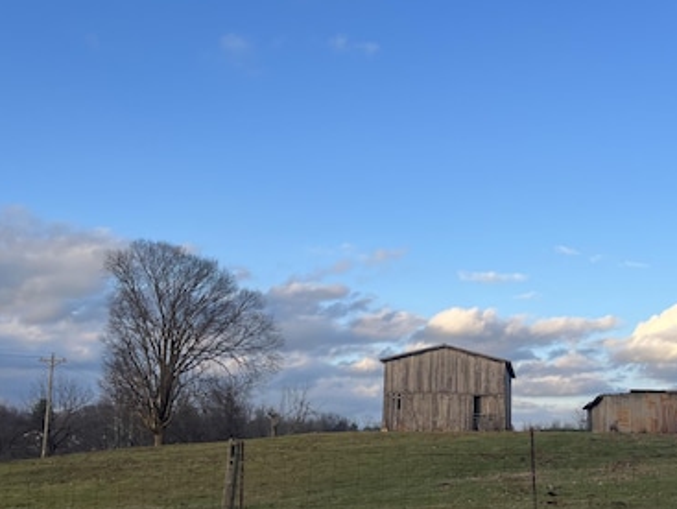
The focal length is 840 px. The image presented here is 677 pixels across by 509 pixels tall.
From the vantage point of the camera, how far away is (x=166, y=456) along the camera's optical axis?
46.4 metres

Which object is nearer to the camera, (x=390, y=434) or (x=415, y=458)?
(x=415, y=458)

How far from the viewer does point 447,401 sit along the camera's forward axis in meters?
58.8

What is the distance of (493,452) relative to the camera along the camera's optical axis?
38.6 m

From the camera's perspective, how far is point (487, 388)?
59.3m

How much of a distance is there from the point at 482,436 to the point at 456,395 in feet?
34.4

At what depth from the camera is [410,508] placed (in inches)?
762

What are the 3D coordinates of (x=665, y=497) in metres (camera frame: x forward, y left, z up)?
(18.79, -7.65, -5.70)

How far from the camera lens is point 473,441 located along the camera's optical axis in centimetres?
4412

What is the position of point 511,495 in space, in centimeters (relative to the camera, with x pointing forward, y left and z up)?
(2213, -469, -655)

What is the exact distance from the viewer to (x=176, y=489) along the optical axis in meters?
31.9

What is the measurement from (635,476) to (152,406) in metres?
46.8

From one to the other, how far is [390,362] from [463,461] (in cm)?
2452

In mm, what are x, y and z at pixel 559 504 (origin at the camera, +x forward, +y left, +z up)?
(18434, -5024, -5699)

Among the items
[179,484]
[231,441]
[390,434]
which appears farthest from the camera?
[390,434]

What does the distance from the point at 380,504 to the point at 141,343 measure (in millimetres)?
48589

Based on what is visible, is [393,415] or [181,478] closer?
[181,478]

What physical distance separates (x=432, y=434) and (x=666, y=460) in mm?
20373

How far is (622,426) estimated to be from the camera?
186 feet

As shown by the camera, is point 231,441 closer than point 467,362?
Yes

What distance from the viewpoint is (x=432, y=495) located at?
23.5 m

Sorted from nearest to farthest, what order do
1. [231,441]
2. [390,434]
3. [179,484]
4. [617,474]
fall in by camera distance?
[231,441] < [617,474] < [179,484] < [390,434]

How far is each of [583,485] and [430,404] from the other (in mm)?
35906
